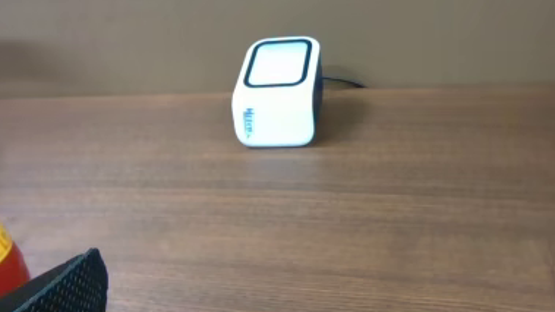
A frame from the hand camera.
1. How far is the white barcode scanner from where the picture was taken?
51.6 cm
